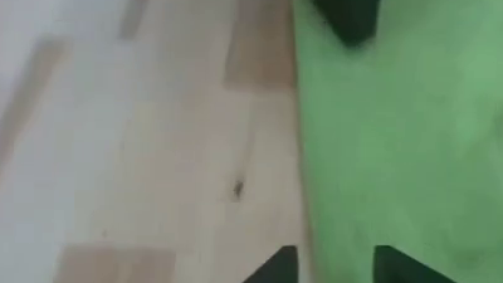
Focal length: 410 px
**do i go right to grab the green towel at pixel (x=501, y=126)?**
Yes.

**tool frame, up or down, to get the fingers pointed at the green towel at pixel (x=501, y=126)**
To aim directly at the green towel at pixel (x=501, y=126), the end effector must shift, in its own frame, up.

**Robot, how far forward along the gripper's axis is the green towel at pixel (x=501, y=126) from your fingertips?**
The green towel at pixel (x=501, y=126) is 6.9 cm ahead.

